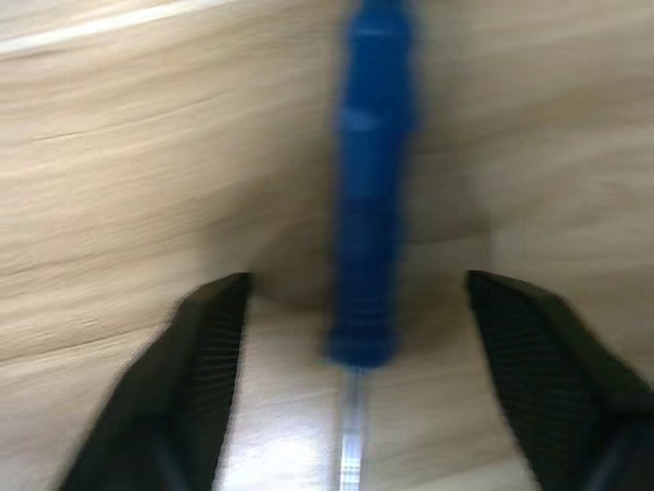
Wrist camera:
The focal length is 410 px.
Input: Need the farther of the spot at (108, 415) and the spot at (391, 211) from the camera.
Output: The spot at (391, 211).
Input: What's the depth of the spot at (83, 83) in this frame?
Output: Roughly 10.1 centimetres.
Input: From this vantage point, how far off is the spot at (57, 363)?
Output: Roughly 10.4 centimetres.
Input: In this picture, how far from the camera is the spot at (375, 139)?
Output: Roughly 8.9 centimetres.
Input: Checking: how far is the spot at (216, 123) from my camera right now?
Output: Roughly 10.1 centimetres.
Input: Report the depth value at the spot at (559, 188).
Output: Roughly 10.3 centimetres.
Input: What's the length of the vector from the spot at (559, 188) to the spot at (57, 363)?
Output: Roughly 13.7 centimetres.
Input: Please compute the straight-line distance between the spot at (391, 211) and the spot at (108, 415).
Output: Roughly 6.6 centimetres.
